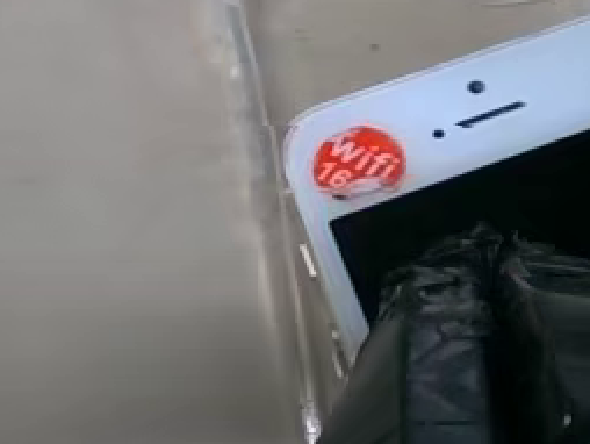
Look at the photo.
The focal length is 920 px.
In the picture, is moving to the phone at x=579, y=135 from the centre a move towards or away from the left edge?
away from
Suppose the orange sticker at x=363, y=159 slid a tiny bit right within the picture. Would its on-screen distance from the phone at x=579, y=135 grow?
no
